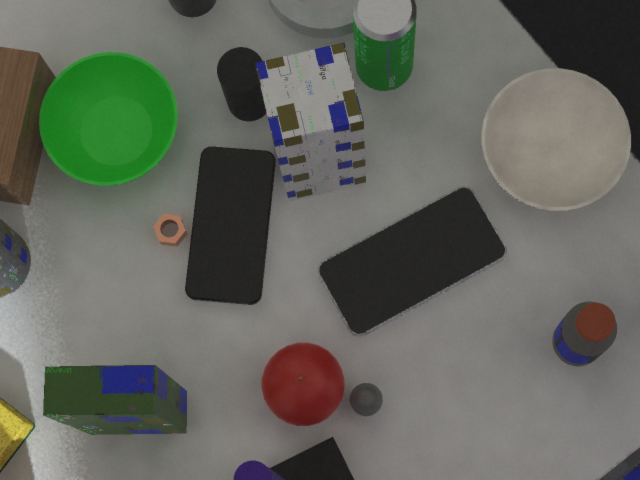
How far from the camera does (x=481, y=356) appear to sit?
118.7 centimetres

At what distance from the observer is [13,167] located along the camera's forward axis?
3.842 ft

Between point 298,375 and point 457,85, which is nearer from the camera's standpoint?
point 298,375

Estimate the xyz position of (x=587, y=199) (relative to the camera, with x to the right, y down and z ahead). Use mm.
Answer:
(234, -35, 1186)

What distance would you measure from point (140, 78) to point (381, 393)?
0.360 meters

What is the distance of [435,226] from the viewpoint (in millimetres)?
1206

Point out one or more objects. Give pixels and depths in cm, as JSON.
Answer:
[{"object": "nut", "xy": [163, 223], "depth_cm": 121.6}, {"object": "phone", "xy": [230, 225], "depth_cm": 121.5}]

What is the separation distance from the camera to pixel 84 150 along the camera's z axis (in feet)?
4.066

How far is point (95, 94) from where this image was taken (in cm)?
124.7

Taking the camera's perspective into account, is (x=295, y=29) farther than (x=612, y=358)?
Yes

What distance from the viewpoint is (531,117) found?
122.9 centimetres

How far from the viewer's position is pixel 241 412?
1185mm

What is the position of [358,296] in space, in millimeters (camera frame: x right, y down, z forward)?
(34, 50, 1195)

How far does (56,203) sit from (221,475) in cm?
29.0

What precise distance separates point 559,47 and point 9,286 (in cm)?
102.4

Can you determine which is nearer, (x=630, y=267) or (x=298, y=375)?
(x=298, y=375)

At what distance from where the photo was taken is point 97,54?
4.003ft

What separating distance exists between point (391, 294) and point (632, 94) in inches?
30.05
